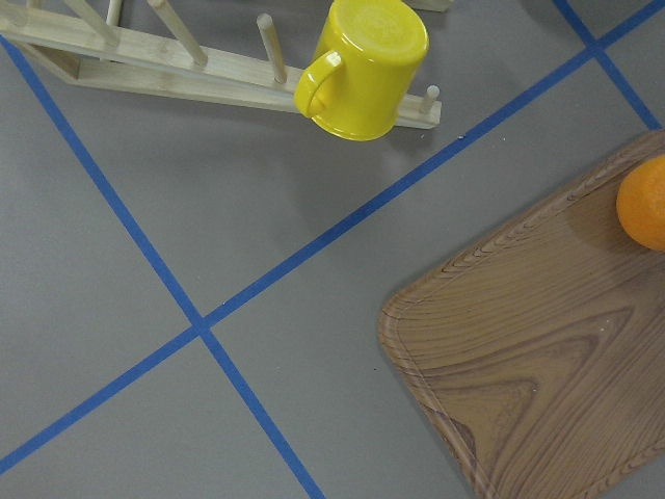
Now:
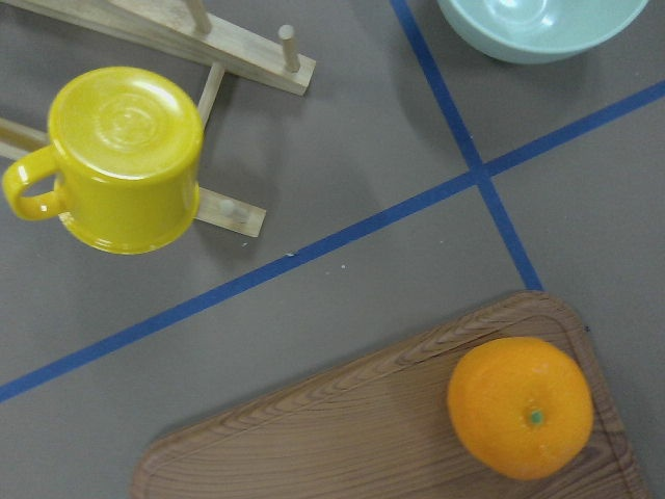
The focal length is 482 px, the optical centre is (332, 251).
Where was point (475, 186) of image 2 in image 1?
[593, 58]
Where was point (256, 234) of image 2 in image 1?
[436, 123]
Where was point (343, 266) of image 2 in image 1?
[504, 139]
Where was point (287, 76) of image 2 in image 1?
out of view
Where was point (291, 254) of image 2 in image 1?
[461, 136]
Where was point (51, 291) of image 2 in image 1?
[278, 202]
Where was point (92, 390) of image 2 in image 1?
[328, 271]
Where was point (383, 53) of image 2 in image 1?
out of view
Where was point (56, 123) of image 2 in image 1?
[340, 27]
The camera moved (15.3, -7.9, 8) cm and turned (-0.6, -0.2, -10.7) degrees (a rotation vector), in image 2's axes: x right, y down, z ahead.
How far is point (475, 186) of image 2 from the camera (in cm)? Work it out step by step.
In image 1: (593, 58)
Lens distortion: small
With the camera's turn undone = (593, 58) rotated by (0.6, 0.2, 10.7) degrees = (628, 104)
Shift in x = 628 − 475 = 153 px
Pixels from centre = 628 − 332 = 296 px
Depth = (focal length × move right − pixels from centre × move ahead) ÷ shift = (482 × 15.3 − 296 × 8) ÷ 153 = (7374.6 − 2368) ÷ 153 = 5006.6 ÷ 153 = 32.7 cm
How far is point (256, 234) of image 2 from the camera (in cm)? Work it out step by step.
In image 1: (436, 123)
Lens distortion: small
With the camera's turn undone = (436, 123) rotated by (0.6, 0.2, 10.7) degrees = (461, 139)
Shift in x = 461 − 256 = 205 px
Pixels from centre = 461 − 332 = 129 px
Depth = (focal length × move right − pixels from centre × move ahead) ÷ shift = (482 × 15.3 − 129 × 8) ÷ 205 = (7374.6 − 1032) ÷ 205 = 6342.6 ÷ 205 = 30.9 cm
